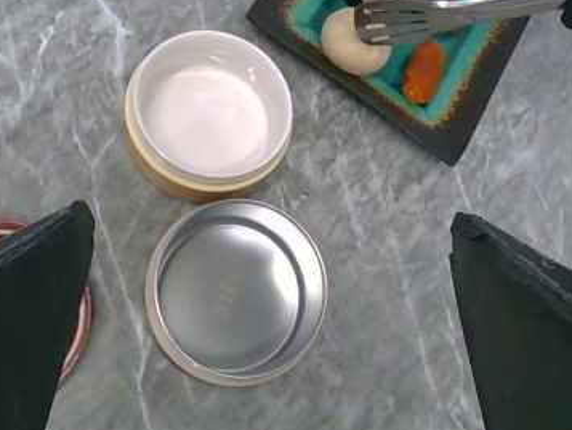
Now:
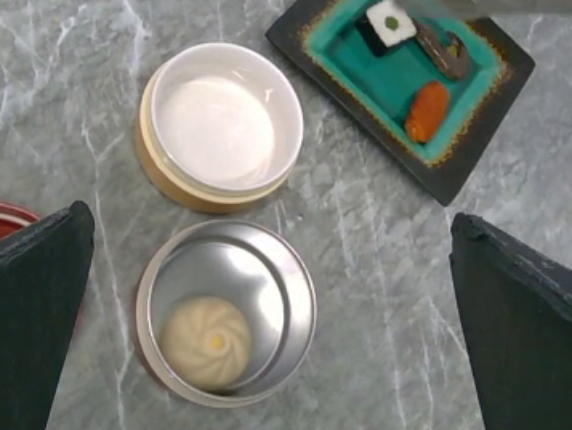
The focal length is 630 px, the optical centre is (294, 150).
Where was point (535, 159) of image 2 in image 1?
[545, 106]
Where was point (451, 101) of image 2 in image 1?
[448, 58]
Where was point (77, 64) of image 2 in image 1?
[61, 73]
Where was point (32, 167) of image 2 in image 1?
[28, 180]
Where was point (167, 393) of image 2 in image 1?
[187, 383]
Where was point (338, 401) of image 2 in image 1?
[364, 375]
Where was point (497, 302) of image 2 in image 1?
on the gripper
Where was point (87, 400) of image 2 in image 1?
[109, 401]
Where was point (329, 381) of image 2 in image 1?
[351, 355]
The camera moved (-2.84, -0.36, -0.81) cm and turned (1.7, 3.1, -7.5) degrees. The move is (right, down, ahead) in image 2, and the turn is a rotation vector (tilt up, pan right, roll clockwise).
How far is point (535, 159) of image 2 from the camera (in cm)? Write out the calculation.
In image 1: (545, 106)
Lens distortion: small
Corrected for the turn = (545, 106) rotated by (-1.7, -3.1, 7.5) degrees = (508, 156)
Disparity in x = 508 - 535 = -27 px
Pixels from centre = 508 - 294 = 214 px
Depth = (focal length * move right - pixels from centre * move ahead) / disparity = (630 * (-2.84) - 214 * (-0.81)) / (-27) = (-1789.2 - (-173.34)) / (-27) = -1615.86 / (-27) = 59.8 cm
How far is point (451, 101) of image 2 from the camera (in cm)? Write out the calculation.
In image 1: (448, 58)
Lens distortion: small
Corrected for the turn = (448, 58) rotated by (-1.7, -3.1, 7.5) degrees = (421, 96)
Disparity in x = 421 - 451 = -30 px
Pixels from centre = 421 - 294 = 127 px
Depth = (focal length * move right - pixels from centre * move ahead) / disparity = (630 * (-2.84) - 127 * (-0.81)) / (-30) = (-1789.2 - (-102.87)) / (-30) = -1686.33 / (-30) = 56.2 cm
